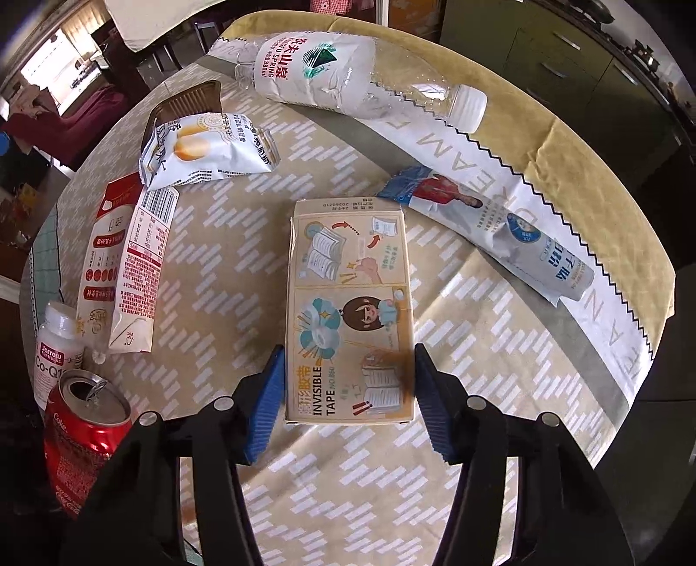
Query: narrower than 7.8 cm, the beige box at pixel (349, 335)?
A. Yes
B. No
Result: A.
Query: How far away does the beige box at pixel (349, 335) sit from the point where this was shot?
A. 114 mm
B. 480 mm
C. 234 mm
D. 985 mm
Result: A.
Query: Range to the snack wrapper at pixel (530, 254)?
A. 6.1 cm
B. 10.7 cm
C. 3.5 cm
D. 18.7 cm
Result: B.
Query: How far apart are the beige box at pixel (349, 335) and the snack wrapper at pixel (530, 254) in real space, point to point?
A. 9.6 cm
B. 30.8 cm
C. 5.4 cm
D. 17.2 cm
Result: A.
